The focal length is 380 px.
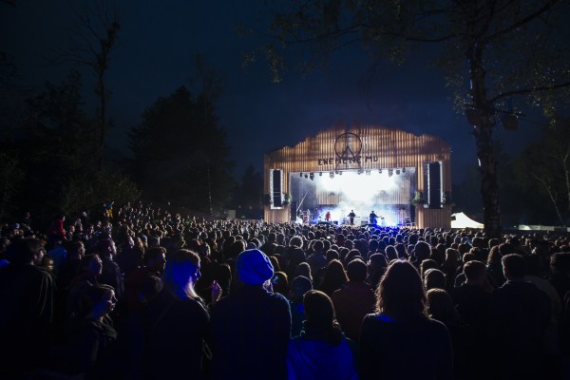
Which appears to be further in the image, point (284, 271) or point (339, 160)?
point (339, 160)

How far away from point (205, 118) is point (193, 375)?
38.6 metres

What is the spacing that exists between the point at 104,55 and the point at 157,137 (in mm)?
16781

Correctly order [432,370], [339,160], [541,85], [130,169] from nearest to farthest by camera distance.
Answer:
[432,370]
[541,85]
[339,160]
[130,169]

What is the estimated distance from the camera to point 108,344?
8.71 ft

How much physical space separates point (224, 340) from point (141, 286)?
77 centimetres

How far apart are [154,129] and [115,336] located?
131 ft

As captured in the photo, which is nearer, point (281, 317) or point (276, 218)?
point (281, 317)

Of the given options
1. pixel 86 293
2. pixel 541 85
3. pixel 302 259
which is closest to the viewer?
pixel 86 293

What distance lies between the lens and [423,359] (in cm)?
214

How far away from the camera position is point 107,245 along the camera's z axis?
207 inches

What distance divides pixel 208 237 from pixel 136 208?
54.2 feet

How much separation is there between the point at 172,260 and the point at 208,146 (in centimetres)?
3954

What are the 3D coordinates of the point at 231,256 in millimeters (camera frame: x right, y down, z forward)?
(-902, 1109, 6465)

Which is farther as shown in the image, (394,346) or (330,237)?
(330,237)

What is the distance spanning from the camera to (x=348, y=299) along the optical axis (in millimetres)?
3615

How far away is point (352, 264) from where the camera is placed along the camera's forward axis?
372 centimetres

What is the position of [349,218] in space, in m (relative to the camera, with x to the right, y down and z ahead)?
(5.36, 2.42, 32.16)

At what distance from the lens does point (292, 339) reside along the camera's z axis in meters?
2.41

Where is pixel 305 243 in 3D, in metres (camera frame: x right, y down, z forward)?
(0.57, 1.49, 10.66)

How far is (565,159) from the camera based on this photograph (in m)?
32.0

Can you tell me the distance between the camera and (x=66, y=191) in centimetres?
1805

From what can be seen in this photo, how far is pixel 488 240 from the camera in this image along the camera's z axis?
362 inches
